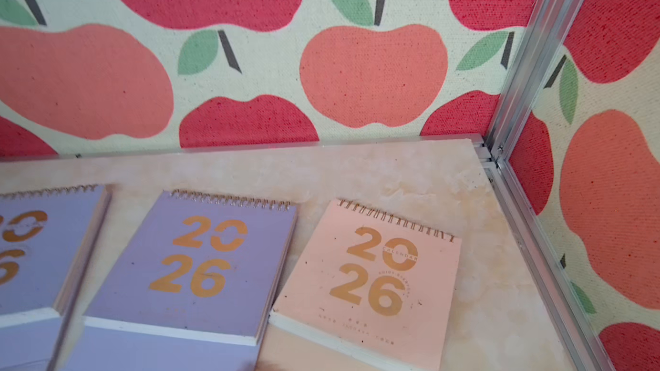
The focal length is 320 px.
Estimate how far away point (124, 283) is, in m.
0.278
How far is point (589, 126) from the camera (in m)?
0.359
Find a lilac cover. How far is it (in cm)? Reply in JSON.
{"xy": [229, 313], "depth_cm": 27.3}
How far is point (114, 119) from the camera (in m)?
0.404
